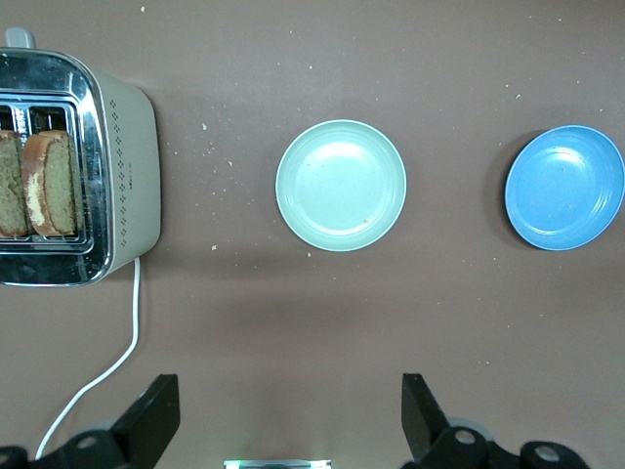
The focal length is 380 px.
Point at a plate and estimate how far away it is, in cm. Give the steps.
Position in the image: (342, 173)
Opposite edges: (275, 185), (405, 185)
Apparent size = 405 - 275 = 130 px
Real size ≈ 19.8 cm
Distance = focal length * real size / apparent size = 380 * 19.8 / 130 = 57.9 cm
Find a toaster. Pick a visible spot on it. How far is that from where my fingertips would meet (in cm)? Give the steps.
Where the fingertips would meet: at (291, 381), depth ≈ 16.4 cm
Toaster: at (51, 92), depth ≈ 37.7 cm
Ahead = object depth - fingertip depth = 37.7 - 16.4 = 21.3 cm
Right of the fingertips ≈ -25.5 cm
Down from the fingertips ≈ -20.9 cm
Distance = sqrt(ahead^2 + right^2 + down^2) = sqrt(21.3^2 + (-25.5)^2 + (-20.9)^2) = 39.3 cm
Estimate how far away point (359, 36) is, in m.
0.554
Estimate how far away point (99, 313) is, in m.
0.611
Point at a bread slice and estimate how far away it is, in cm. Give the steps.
Position in the image: (49, 150)
Opposite edges: (46, 131), (50, 236)
Apparent size = sqrt((50 - 46)^2 + (236 - 131)^2) = 105 px
Real size ≈ 10.3 cm
Distance = focal length * real size / apparent size = 380 * 10.3 / 105 = 37.3 cm
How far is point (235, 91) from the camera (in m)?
0.558
